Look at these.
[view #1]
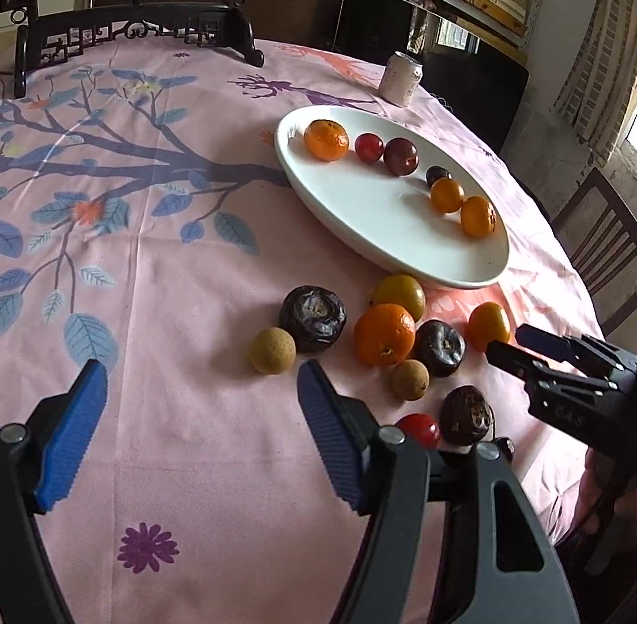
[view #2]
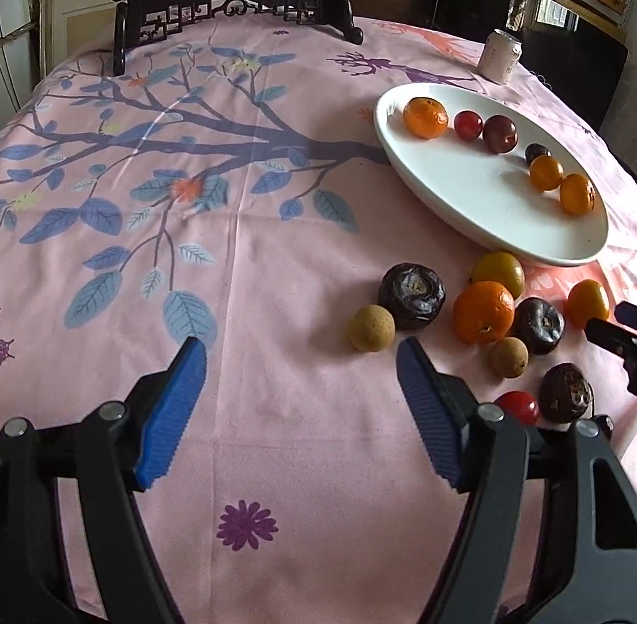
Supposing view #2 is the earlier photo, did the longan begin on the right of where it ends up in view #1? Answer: yes
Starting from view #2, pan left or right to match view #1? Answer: right
